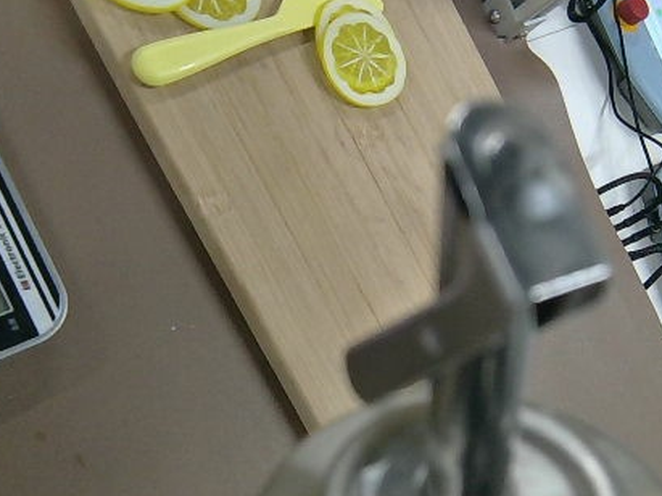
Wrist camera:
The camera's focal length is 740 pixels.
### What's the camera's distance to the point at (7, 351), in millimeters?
328 mm

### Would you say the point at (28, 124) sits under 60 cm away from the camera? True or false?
true

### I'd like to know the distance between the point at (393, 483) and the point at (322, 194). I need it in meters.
0.289 m

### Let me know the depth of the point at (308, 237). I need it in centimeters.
41.5 cm

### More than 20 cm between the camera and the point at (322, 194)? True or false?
true

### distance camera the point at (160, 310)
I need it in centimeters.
38.4 cm

